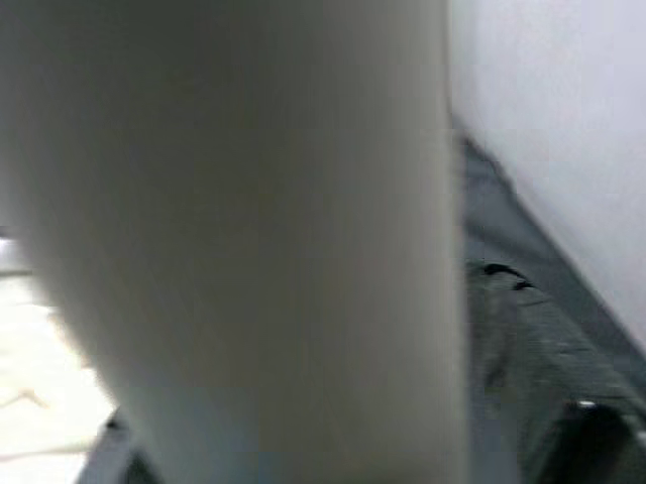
please estimate depth for the spot at pixel (411,157)
Measure in inches. Just the number.
1.9
How far off is the leg located at (243,221) from whoever took this picture, in inches? Just the number.
1.8
Depth to the spot at pixel (220,443), please. Measure in inches. Just the number.
2.5
Depth estimate for the spot at pixel (217,104), please. Measure in inches. Just the number.
1.6
Give the depth of the spot at pixel (282,237) relative to the camera. Measure in inches. Just the number.
1.9
Estimate depth: the spot at pixel (210,31). Measure in inches. Just the number.
1.5
Give me the range from the camera to the spot at pixel (387,416). Measure in inches. Just the number.
2.4
